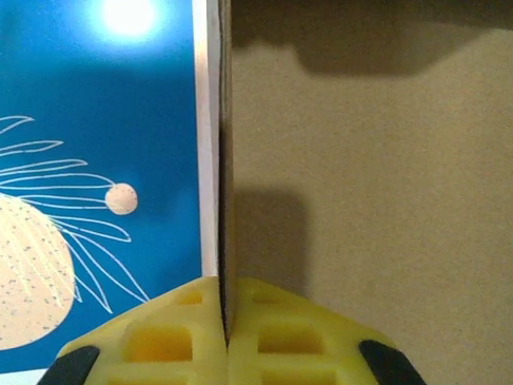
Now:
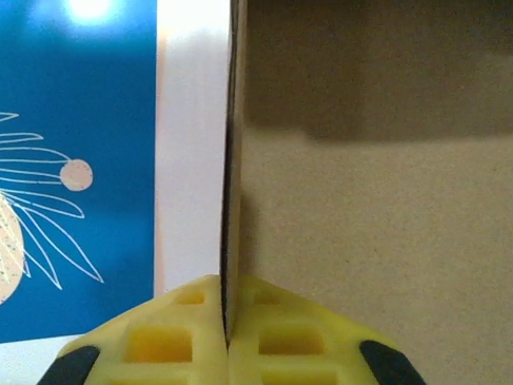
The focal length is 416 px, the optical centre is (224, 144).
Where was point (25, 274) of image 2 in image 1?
[76, 299]
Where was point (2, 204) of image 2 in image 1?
[51, 230]
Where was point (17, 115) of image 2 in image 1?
[62, 142]
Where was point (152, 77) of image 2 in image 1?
[192, 96]
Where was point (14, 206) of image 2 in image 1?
[63, 232]
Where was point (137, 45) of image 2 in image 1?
[175, 63]
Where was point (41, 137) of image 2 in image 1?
[86, 163]
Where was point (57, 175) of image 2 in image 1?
[102, 200]
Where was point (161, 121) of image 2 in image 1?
[203, 140]
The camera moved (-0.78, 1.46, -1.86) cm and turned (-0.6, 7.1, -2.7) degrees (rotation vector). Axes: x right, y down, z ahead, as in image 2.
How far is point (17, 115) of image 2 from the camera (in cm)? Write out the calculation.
Same point in image 1: (62, 142)
Lens distortion: small
Without the rotation = (62, 142) rotated by (0.6, -7.1, 2.7) degrees = (0, 128)
Shift in x = 0 − 17 = -17 px
Pixels from centre = 0 − 224 = -224 px
Depth = (focal length × move right − pixels from centre × move ahead) / shift = (416 × (-0.78) − (-224) × (-1.86)) / (-17) = (-324.48 − 416.64) / (-17) = -741.12 / (-17) = 43.6 cm
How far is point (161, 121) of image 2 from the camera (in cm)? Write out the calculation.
Same point in image 1: (203, 140)
Lens distortion: small
Without the rotation = (203, 140) rotated by (0.6, -7.1, 2.7) degrees = (151, 133)
Shift in y = 133 − 121 = 12 px
Pixels from centre = 133 − 144 = -11 px
Depth = (focal length × move down − pixels from centre × move ahead) / shift = (416 × 1.46 − (-11) × (-1.86)) / 12 = (607.36 − 20.46) / 12 = 586.9 / 12 = 48.9 cm
